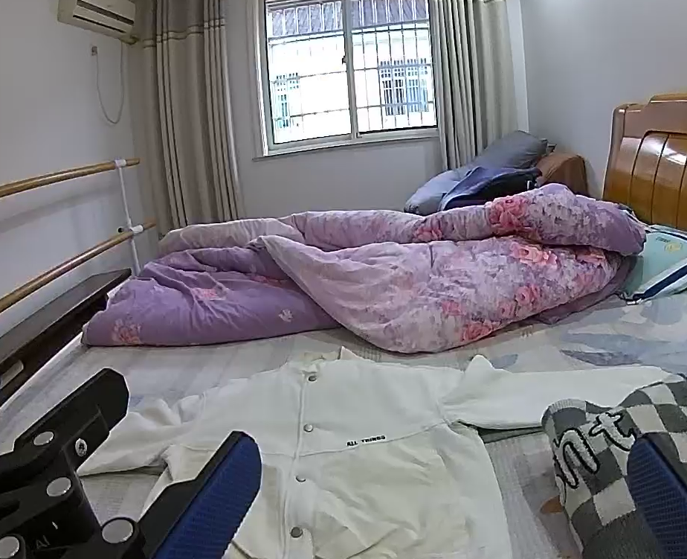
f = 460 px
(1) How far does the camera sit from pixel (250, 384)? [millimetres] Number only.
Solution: 900
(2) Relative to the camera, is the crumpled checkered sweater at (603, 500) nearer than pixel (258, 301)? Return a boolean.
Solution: true
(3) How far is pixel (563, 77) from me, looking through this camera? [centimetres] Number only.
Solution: 252.3
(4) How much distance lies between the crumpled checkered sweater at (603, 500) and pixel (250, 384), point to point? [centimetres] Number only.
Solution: 68.5
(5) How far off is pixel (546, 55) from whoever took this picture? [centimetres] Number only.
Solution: 273.5
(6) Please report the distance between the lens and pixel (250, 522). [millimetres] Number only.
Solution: 551
